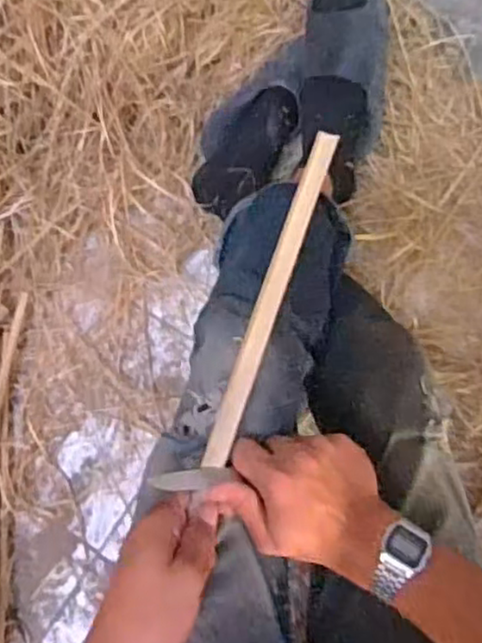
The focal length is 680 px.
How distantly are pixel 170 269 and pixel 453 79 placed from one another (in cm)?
53.1

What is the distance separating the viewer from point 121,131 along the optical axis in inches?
39.78

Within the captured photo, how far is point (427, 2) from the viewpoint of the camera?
992mm

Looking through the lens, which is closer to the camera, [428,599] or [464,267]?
[428,599]

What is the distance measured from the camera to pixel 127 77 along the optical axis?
3.288ft

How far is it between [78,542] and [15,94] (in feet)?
2.053

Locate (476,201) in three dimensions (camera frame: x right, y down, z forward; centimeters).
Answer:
(35.4, -18.5, 102.5)

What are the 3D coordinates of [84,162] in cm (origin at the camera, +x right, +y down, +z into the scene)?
(-24.0, -24.6, 101.7)

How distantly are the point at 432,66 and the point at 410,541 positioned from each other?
2.585ft

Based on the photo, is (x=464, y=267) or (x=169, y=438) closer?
(x=169, y=438)

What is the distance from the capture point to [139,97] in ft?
3.280

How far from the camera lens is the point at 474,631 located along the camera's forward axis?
20.08 inches

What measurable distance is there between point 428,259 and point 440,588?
22.19 inches

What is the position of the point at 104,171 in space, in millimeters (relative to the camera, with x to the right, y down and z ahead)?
(-209, -233, 1017)

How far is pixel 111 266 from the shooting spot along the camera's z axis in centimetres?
99.9

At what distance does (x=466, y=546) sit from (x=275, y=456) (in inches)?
7.65

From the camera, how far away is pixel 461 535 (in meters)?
0.598

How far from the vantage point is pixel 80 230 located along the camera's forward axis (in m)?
1.006

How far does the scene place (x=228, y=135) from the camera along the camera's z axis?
1.023 metres

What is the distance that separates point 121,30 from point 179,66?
10.3cm
